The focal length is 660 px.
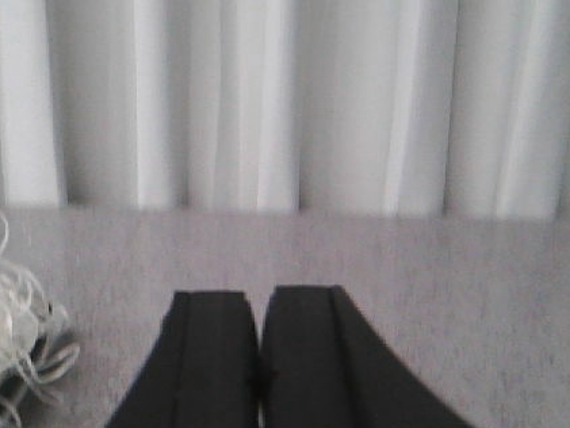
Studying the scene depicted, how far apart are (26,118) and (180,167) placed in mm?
178

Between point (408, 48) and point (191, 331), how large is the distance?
0.64 m

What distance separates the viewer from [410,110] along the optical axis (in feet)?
2.35

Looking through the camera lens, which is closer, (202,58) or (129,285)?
(129,285)

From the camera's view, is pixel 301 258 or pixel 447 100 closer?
pixel 301 258

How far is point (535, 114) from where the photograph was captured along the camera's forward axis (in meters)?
0.72

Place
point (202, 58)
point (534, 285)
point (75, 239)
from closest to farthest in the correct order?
point (534, 285)
point (75, 239)
point (202, 58)

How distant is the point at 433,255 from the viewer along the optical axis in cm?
65.5

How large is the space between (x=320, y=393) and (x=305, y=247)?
575 millimetres

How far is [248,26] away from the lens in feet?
2.27

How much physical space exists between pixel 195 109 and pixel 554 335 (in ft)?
1.37

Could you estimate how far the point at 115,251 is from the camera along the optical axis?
2.072 ft

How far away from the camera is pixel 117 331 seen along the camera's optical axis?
0.51 m

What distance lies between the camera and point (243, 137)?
29.18 inches

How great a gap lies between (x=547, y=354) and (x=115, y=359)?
0.31 metres

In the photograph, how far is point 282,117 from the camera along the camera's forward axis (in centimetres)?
71.9

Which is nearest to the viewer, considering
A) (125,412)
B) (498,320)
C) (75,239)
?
(125,412)

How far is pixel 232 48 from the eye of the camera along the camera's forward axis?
70.3 centimetres

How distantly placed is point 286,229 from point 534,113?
0.29m

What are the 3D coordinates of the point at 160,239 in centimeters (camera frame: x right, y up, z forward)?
(-12.4, -2.5, 66.2)

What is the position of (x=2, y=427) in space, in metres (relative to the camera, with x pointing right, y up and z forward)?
(-0.157, -0.118, 0.375)

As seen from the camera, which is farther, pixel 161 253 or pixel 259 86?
pixel 259 86

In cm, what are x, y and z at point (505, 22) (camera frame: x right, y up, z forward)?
(22.8, 19.8, 69.4)
